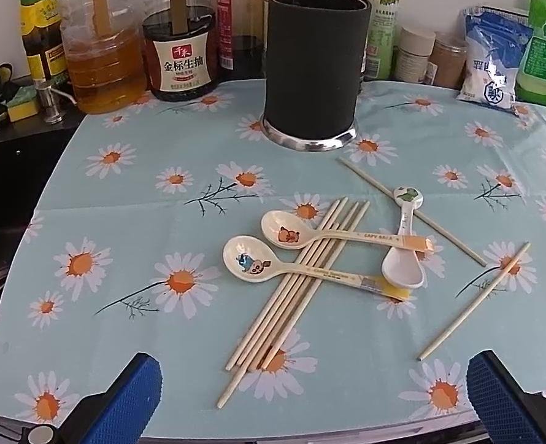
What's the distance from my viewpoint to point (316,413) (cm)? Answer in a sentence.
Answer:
In camera coordinates, point (316,413) has a depth of 23.5 centimetres.
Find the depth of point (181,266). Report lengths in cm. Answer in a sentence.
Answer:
The range from the camera to point (181,266) is 31.9 centimetres.
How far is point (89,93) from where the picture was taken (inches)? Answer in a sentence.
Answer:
Point (89,93) has a depth from the camera of 18.6 inches.
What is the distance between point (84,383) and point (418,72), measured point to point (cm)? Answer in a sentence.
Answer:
Measured point to point, point (84,383) and point (418,72) are 57.7 centimetres apart.
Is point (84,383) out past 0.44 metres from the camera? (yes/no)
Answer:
No
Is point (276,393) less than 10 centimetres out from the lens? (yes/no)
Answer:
No
